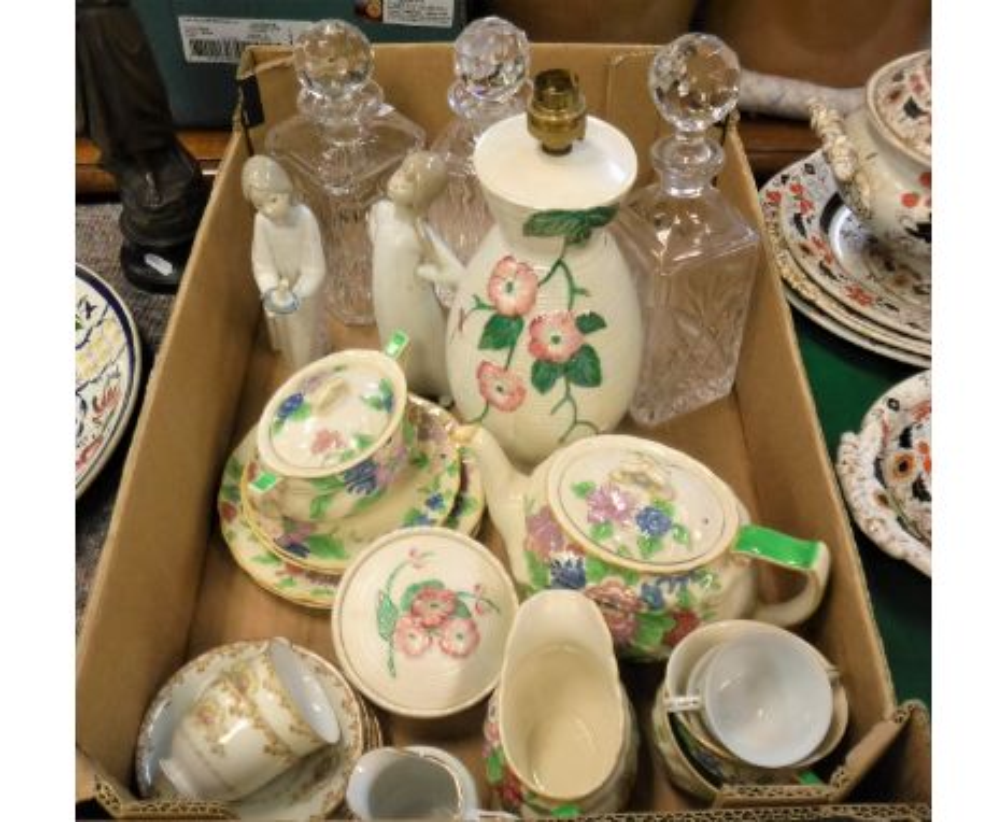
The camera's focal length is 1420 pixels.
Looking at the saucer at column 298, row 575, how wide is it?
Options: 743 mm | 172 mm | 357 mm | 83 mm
172 mm
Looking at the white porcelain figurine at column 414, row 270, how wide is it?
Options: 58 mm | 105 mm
58 mm
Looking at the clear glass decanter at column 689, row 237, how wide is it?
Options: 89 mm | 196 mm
89 mm
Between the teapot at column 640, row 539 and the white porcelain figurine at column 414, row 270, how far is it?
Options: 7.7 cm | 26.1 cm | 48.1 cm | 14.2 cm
26.1 cm
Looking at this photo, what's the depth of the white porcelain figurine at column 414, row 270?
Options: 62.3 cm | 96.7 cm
96.7 cm
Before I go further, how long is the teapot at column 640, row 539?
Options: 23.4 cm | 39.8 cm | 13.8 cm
23.4 cm
